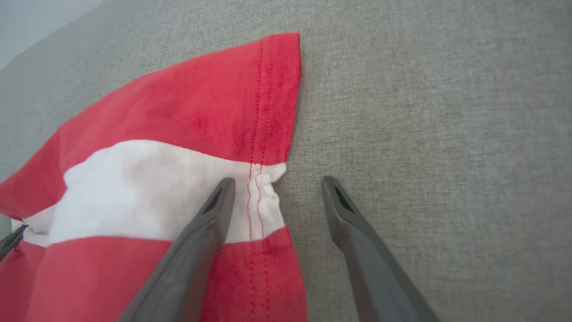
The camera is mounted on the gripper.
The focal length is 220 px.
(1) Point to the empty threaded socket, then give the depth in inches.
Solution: The camera can't see the empty threaded socket from here.
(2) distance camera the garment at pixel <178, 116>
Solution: 4.3 in
